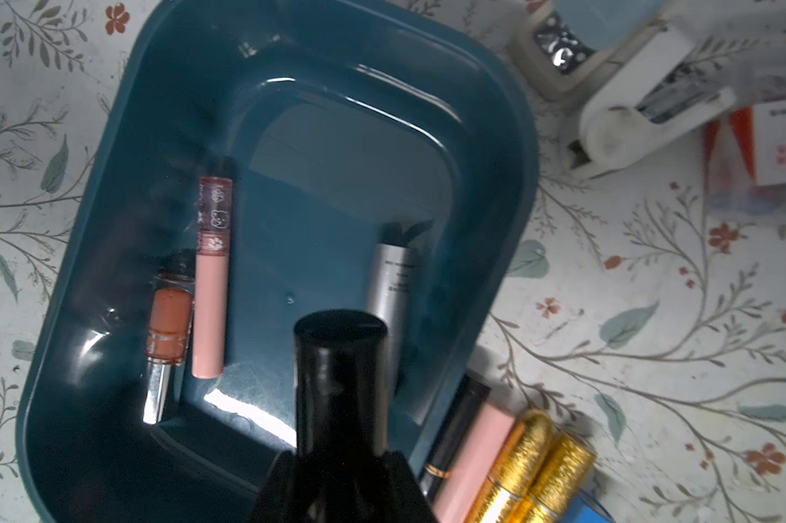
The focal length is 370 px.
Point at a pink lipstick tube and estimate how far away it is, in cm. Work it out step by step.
Location: (214, 187)
Endpoints: (207, 378), (216, 177)
Size in pixels = √((216 - 207)² + (378 - 177)²) = 201 px
Real size ≈ 10.1 cm
Depth = focal length · real size / size in pixels = 370 · 10.1 / 201 = 18.6 cm
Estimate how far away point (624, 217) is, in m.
0.186
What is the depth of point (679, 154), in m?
0.181
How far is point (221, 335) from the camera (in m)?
0.202
